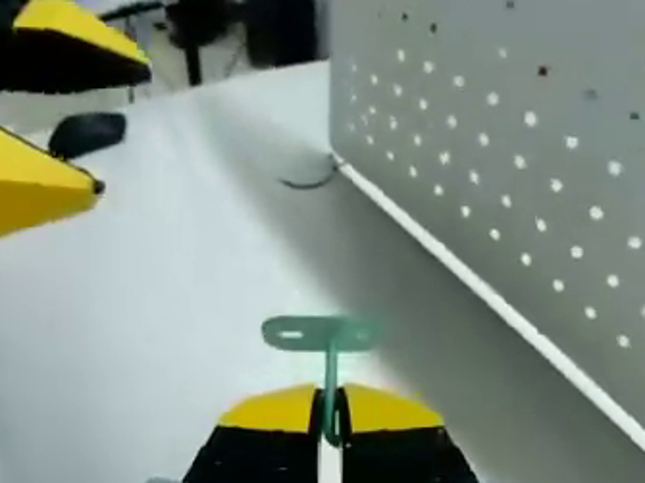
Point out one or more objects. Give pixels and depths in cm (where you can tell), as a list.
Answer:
- green hook assembly (322, 345)
- thin cable (305, 187)
- white table (149, 335): 23.5 cm
- pegboard (630, 104): 13.0 cm

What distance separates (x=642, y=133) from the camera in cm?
13.0

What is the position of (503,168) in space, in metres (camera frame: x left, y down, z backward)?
(-0.102, -0.039, -0.210)

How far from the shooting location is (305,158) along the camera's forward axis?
1.256 feet

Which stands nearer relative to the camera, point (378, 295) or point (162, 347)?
point (162, 347)

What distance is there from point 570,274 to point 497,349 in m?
0.067

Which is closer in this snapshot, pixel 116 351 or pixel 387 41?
pixel 116 351

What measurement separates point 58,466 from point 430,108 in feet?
1.014

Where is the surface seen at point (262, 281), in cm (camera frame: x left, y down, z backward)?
(4.0, 2.8, -27.2)

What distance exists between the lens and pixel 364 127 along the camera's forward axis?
313mm

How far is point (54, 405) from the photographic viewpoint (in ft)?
0.624

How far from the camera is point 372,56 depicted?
10.63 inches

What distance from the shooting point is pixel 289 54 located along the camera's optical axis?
239.8 centimetres

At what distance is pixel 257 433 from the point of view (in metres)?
0.082

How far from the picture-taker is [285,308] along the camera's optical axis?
25.6 centimetres

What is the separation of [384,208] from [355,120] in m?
0.076

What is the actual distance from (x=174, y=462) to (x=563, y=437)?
0.209 meters

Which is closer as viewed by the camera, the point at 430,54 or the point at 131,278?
the point at 430,54
